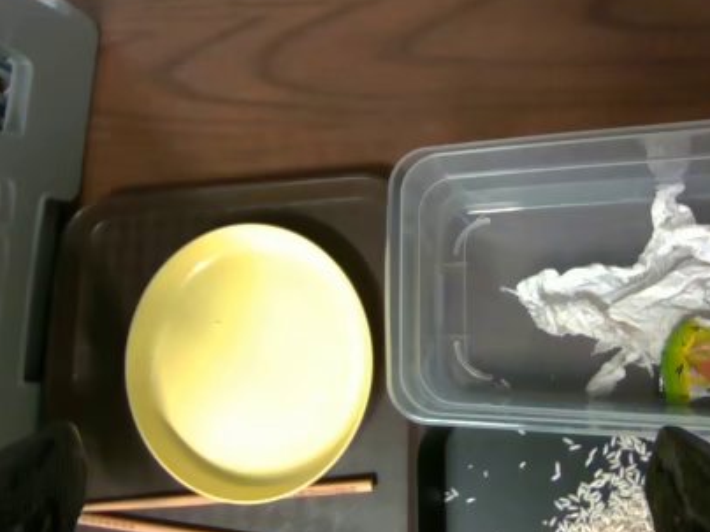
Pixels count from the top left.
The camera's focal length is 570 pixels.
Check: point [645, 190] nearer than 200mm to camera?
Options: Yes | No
No
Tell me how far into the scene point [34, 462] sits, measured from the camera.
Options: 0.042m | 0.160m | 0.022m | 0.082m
0.082m
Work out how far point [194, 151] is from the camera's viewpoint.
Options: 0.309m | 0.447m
0.447m
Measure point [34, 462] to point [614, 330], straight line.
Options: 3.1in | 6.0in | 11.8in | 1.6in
11.8in
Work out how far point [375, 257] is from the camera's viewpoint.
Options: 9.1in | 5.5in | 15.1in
15.1in
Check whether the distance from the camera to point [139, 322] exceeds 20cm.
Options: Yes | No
Yes
